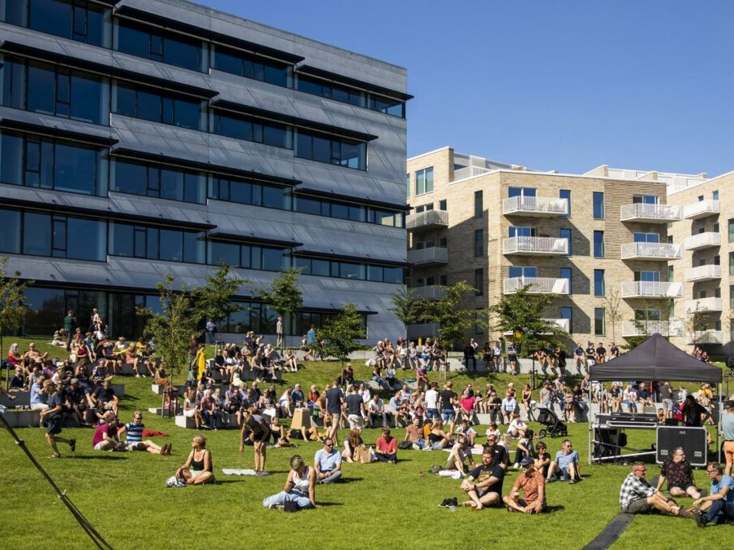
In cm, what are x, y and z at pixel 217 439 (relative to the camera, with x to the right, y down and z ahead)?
(-417, 459, 2662)

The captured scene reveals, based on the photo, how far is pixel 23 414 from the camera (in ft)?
83.6

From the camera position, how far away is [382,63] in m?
63.1

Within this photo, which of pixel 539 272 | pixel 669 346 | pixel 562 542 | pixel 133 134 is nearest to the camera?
pixel 562 542

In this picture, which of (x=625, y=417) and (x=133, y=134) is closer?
(x=625, y=417)

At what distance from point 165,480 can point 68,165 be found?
104ft

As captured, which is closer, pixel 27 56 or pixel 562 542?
pixel 562 542

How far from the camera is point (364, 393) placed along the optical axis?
33.3 m

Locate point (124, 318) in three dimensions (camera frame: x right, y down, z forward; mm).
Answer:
(-12252, 2183, 48342)

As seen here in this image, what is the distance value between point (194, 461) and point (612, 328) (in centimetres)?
5461

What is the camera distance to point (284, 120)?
56.6m

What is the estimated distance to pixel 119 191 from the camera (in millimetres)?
49100

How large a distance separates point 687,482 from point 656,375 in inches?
225

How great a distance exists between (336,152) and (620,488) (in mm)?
43113

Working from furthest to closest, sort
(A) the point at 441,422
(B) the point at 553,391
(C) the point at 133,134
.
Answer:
1. (C) the point at 133,134
2. (B) the point at 553,391
3. (A) the point at 441,422

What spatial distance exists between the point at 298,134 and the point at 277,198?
450cm

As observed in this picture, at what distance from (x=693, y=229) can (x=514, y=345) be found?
1268 inches

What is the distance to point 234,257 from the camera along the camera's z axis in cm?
5354

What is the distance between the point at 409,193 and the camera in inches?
3096

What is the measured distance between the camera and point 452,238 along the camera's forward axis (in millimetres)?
72899

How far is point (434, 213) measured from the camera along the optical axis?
2861 inches

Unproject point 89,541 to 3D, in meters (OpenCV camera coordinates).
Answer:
(-3.88, 3.73, 13.39)

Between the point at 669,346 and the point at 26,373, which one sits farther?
the point at 26,373
